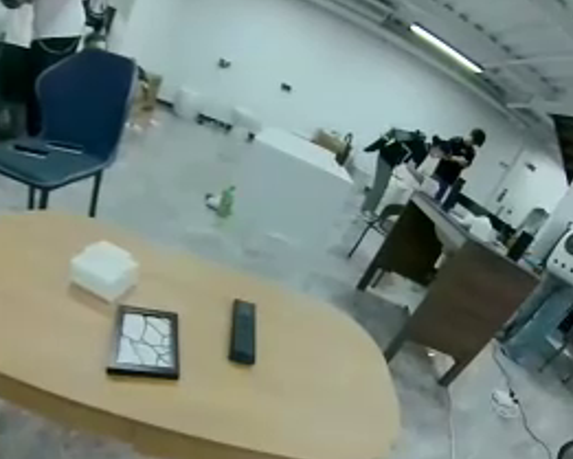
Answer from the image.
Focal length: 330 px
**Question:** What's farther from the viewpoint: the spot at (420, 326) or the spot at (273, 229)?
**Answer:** the spot at (273, 229)

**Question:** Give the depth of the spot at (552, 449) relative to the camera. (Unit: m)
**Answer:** 1.28 meters

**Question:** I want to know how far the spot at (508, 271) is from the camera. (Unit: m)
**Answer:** 1.22 meters

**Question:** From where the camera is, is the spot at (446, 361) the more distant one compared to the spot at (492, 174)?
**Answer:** no

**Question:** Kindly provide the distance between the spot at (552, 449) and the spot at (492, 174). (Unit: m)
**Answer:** 4.97 meters

